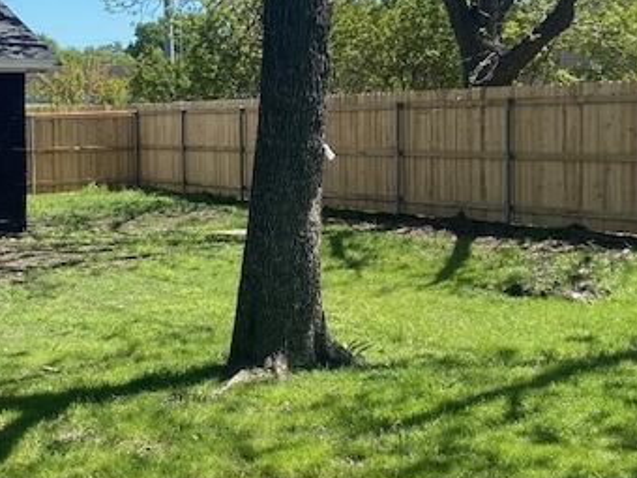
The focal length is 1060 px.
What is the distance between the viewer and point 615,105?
40.0 feet

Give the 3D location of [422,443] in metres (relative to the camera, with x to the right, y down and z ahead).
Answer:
(0.50, 1.00, 5.29)

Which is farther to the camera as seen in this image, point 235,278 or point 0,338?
point 235,278

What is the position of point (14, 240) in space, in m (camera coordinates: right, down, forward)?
(-4.17, 0.03, 14.23)

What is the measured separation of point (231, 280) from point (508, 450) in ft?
20.0

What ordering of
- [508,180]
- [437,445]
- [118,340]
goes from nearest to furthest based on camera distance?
[437,445], [118,340], [508,180]

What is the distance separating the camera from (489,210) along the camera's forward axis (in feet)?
45.3

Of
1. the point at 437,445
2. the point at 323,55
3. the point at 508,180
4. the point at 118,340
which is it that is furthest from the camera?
the point at 508,180

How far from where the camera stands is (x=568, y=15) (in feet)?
46.6

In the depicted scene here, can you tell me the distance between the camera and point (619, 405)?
5879 mm

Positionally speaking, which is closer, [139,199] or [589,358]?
[589,358]

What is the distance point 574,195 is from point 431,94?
112 inches

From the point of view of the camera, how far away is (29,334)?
8.21 m

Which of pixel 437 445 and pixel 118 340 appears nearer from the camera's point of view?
pixel 437 445

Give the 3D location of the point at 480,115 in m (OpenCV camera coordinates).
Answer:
(2.09, -1.61, 13.90)

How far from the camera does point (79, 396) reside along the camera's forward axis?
622cm

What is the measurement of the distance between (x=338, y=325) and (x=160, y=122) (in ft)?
47.1

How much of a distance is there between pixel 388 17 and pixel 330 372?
682 inches

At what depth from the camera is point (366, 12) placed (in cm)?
2333

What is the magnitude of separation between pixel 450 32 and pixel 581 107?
10121 millimetres

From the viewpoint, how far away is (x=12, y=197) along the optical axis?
49.8ft

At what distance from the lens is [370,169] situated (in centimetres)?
1589

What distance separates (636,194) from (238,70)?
15.9 meters
